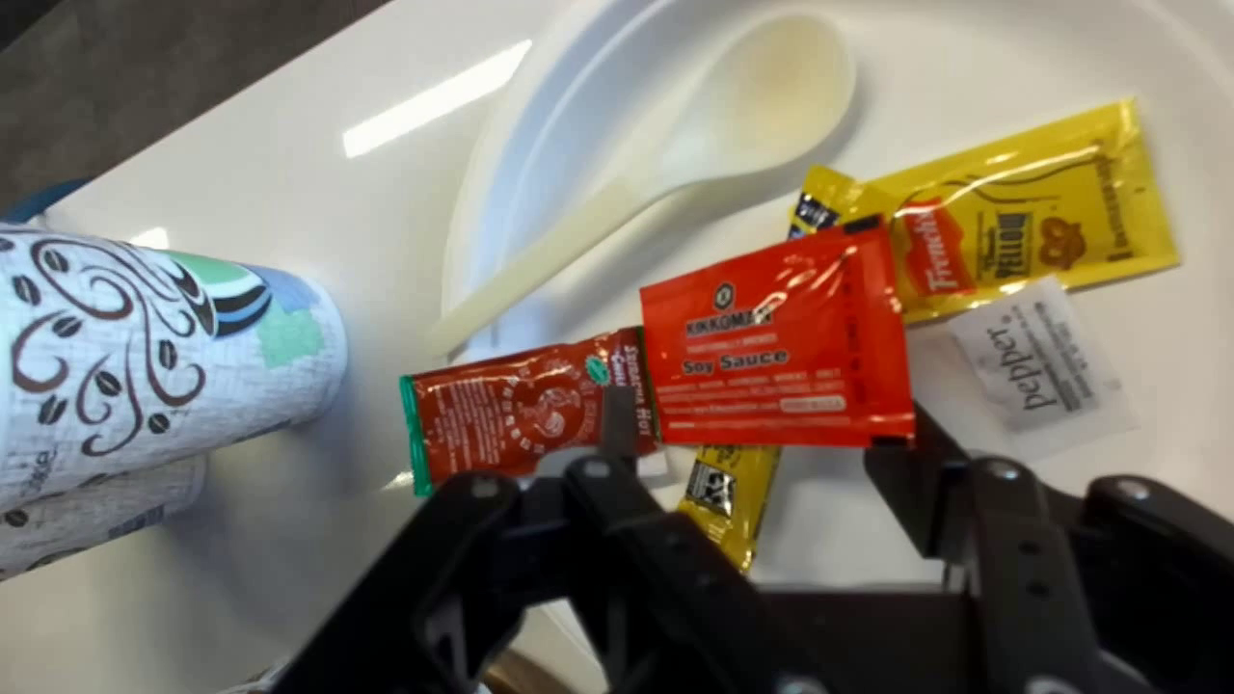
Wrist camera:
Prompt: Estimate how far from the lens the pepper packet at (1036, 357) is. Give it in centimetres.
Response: I'd say 16.4 centimetres.

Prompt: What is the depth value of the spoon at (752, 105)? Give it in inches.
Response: It's about 7.3 inches away.

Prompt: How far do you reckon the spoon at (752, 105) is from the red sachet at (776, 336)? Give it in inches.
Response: ~2.5 inches

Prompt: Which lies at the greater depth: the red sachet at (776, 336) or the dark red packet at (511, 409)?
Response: That would be the dark red packet.

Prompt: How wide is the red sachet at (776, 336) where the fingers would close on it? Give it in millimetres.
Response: My estimate is 47 millimetres.

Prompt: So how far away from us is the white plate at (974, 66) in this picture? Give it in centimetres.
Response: Estimated at 16.7 centimetres.

